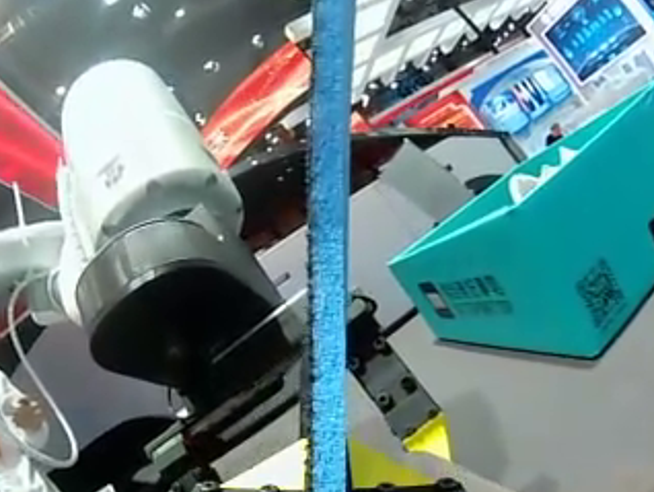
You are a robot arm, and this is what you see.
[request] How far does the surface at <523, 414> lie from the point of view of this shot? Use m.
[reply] 0.300 metres
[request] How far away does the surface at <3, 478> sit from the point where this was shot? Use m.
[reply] 0.792 metres
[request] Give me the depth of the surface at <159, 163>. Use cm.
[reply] 22.1 centimetres
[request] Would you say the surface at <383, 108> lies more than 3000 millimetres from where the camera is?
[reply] yes
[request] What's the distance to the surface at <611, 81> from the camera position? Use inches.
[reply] 214.0 inches
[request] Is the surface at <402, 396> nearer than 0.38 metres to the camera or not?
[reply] yes
